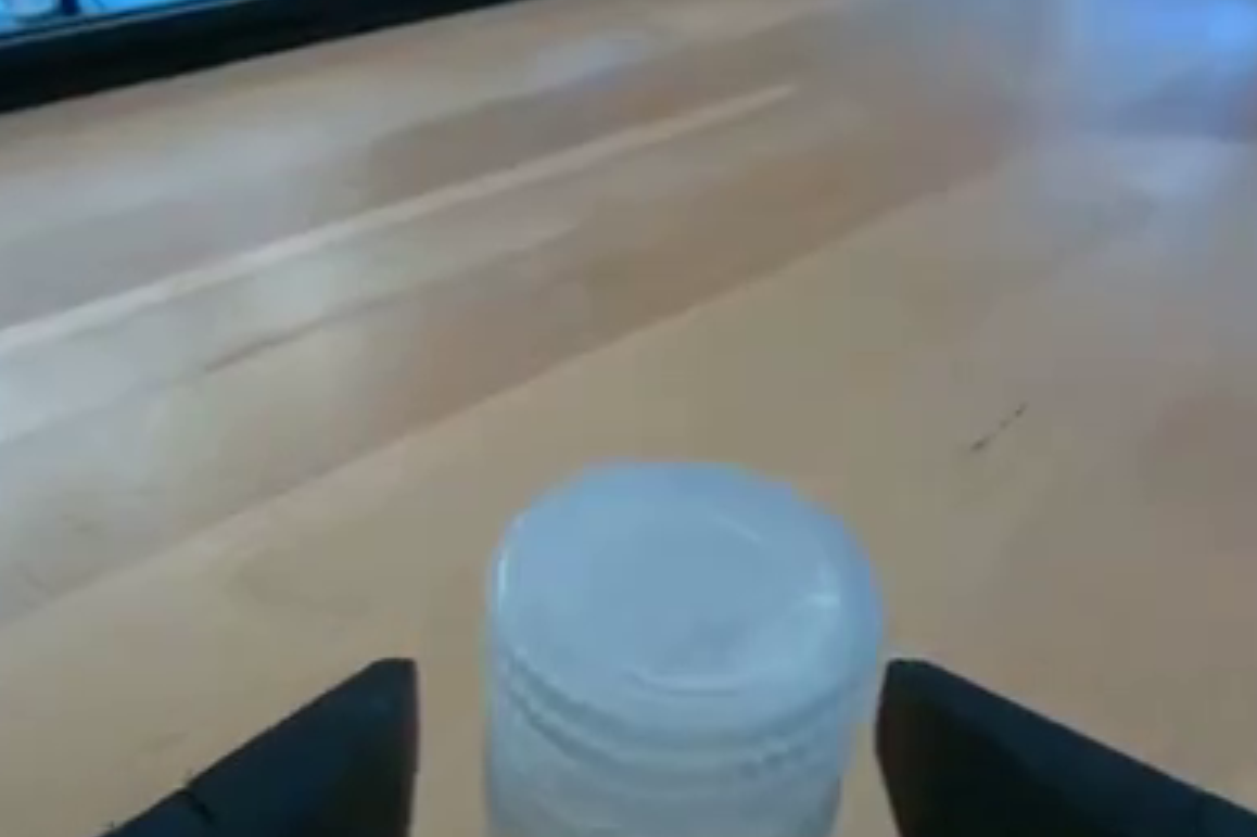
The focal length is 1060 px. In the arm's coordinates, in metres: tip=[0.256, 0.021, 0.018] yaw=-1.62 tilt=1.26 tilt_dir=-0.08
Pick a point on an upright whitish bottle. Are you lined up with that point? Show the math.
Upright whitish bottle: pixel (669, 770)
Spot straight below the gripper: (638, 722)
Error right in the image ~ -0.001 m
Error up in the image ~ -0.021 m
Image right, in the arm's axes = (cos(yaw), sin(yaw)) = (cos(-1.62), sin(-1.62)) = (-0.049, -0.999)
Image up, in the arm's axes = (-sin(yaw), cos(yaw)) = (0.999, -0.049)
Move = error right * image right + error up * image up = -0.001 * (-0.049, -0.999) + (-0.021) * (0.999, -0.049) = (-0.021, 0.002) m
Target = tip + move = (0.256, 0.021) + (-0.021, 0.002) = (0.235, 0.023) m
Length of the move = sqrt((-0.021)**2 + 0.002**2) = 0.021 m
Lined up (within 0.02 m)? 0.021 >= 0.02, so no
